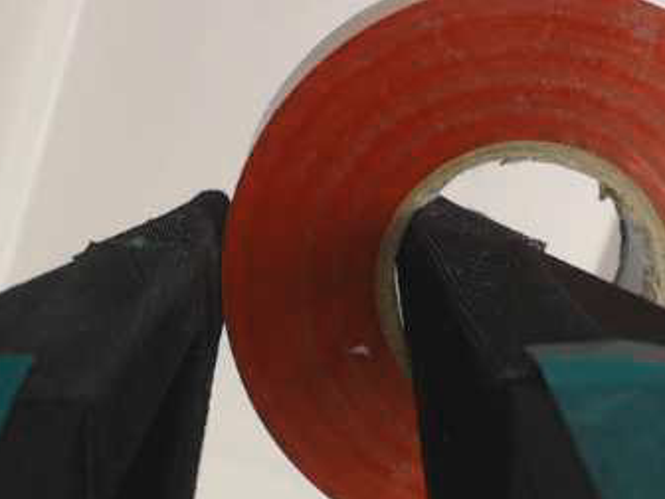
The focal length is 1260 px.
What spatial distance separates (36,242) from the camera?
358mm

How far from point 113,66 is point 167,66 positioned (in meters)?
0.015

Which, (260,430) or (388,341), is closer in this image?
(388,341)

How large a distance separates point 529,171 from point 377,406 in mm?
211

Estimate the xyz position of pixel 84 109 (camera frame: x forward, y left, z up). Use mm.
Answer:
(350, 69, 39)

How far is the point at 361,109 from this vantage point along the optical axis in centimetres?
14.2

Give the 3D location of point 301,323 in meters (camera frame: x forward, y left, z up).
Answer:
(0.148, 0.003, -0.009)

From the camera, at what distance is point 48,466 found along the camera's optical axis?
8.9cm

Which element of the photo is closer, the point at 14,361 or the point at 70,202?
the point at 14,361

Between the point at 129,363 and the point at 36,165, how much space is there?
26.1 cm

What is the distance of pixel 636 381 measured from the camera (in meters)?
0.092

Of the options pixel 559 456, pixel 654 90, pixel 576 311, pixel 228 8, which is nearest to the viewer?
pixel 559 456

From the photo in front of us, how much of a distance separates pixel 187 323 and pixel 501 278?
0.032 metres

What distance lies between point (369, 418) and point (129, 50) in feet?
0.717

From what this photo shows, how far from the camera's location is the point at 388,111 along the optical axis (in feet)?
0.464

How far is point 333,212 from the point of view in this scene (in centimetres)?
14.5

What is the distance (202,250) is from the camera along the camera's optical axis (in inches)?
5.43

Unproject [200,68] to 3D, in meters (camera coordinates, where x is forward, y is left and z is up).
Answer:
(0.347, 0.036, 0.050)

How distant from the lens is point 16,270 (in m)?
0.360

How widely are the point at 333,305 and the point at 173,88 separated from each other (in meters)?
0.212

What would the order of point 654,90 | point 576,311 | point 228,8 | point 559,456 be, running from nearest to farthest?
1. point 559,456
2. point 576,311
3. point 654,90
4. point 228,8

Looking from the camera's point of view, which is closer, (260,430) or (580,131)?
(580,131)

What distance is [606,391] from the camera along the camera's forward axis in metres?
0.090
